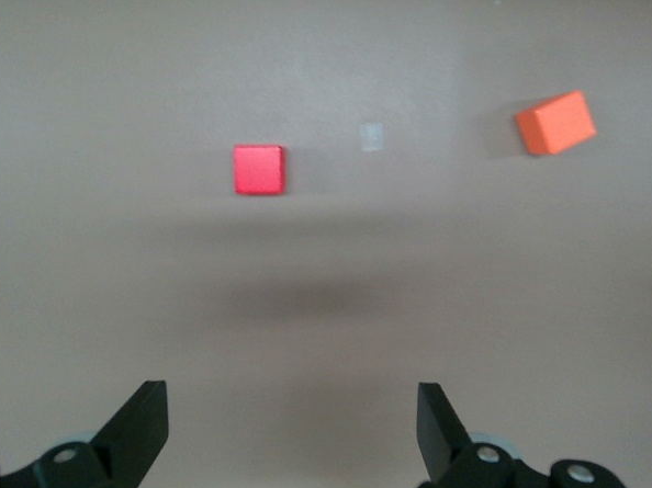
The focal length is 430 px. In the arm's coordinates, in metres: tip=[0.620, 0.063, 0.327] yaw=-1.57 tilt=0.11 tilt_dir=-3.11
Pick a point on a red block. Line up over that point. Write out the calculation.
Red block: at (259, 174)
Spot straight below the gripper: (310, 227)
Offset right in the picture ≈ -0.050 m
Offset up in the picture ≈ 0.064 m
Picture right, in the arm's axes = (cos(yaw), sin(yaw)) = (cos(-1.57), sin(-1.57)) = (0.001, -1.000)
Picture up, in the arm's axes = (-sin(yaw), cos(yaw)) = (1.000, 0.001)
Move = offset right * picture right + offset up * picture up = -0.050 * (0.001, -1.000) + 0.064 * (1.000, 0.001) = (0.064, 0.050) m
Target = tip + move = (0.620, 0.063) + (0.064, 0.050) = (0.684, 0.113) m
Distance to move = sqrt(0.064^2 + 0.050^2) = 0.081 m
Lined up before moving (within 0.02 m)? 0.081 >= 0.02, so no
